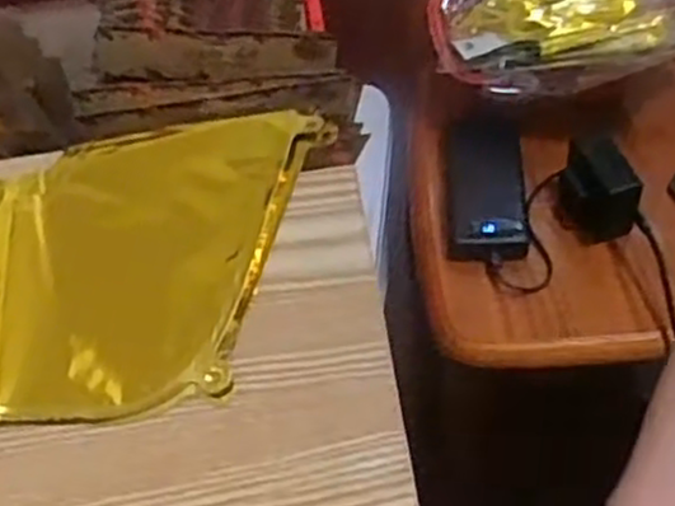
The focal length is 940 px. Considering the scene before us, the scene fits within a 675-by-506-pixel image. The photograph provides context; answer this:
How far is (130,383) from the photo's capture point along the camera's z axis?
1.463 ft

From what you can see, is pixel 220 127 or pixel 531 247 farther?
pixel 531 247

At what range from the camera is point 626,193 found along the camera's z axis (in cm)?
89.1

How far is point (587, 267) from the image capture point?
2.848ft

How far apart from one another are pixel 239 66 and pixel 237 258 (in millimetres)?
368

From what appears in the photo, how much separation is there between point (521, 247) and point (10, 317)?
1.728 feet

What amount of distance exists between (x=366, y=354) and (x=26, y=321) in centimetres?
16.5

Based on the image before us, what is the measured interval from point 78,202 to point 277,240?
0.356 feet

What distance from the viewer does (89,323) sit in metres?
0.461

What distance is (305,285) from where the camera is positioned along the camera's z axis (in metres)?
0.470

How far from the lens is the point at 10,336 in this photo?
46.0cm

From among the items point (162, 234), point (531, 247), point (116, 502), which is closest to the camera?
point (116, 502)

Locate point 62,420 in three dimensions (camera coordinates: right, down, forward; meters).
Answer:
(-0.124, 0.075, 0.436)

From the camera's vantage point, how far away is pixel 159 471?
1.380ft

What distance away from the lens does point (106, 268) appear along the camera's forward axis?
0.478 m

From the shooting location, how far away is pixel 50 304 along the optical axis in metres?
0.468

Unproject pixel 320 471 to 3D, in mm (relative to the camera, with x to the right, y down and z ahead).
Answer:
(-7, 94, 414)

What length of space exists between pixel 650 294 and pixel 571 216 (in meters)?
0.105

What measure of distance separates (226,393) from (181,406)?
2.1 centimetres

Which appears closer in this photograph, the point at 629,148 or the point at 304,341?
the point at 304,341

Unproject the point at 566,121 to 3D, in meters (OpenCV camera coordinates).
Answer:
(0.265, -0.152, 1.075)

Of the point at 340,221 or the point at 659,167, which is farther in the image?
the point at 659,167

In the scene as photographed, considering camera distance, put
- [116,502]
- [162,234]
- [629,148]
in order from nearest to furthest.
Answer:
[116,502] < [162,234] < [629,148]
